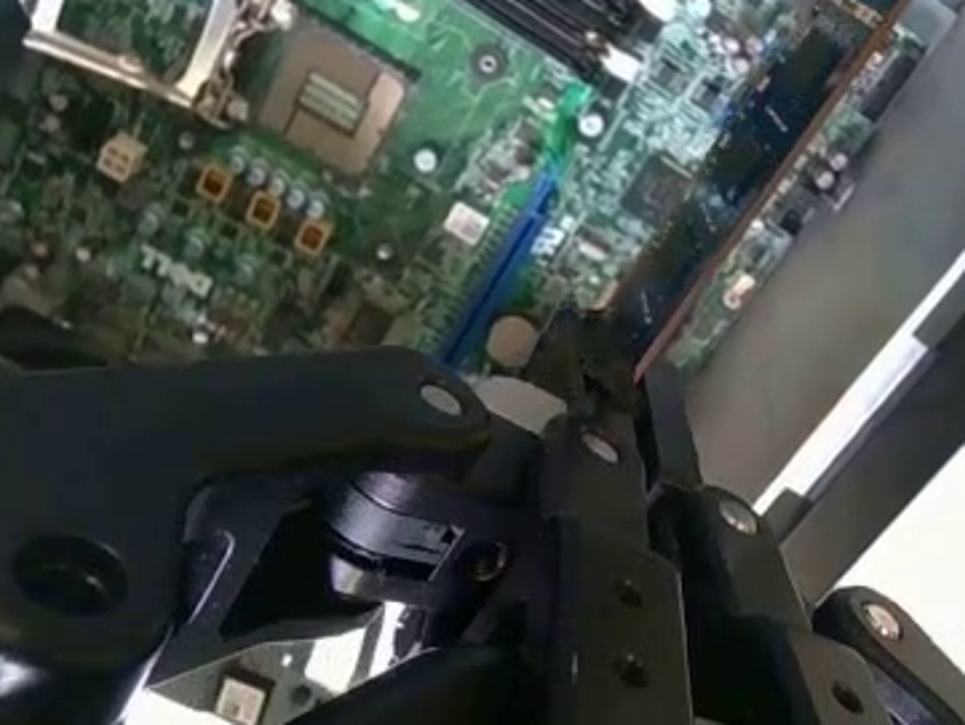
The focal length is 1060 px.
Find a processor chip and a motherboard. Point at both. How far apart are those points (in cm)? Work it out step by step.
Processor chip: pixel (338, 97), depth ≈ 34.7 cm
Motherboard: pixel (461, 121), depth ≈ 35.2 cm
Difference in the image plane ≈ 4.1 cm
Depth difference = 35.2 − 34.7 = 0.5 cm
Total distance = √(difference in the image plane² + depth difference²) = √(4.1² + 0.5²) = 4.1 cm
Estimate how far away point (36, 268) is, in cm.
37.5
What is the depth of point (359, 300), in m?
0.38
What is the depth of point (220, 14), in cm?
32.8
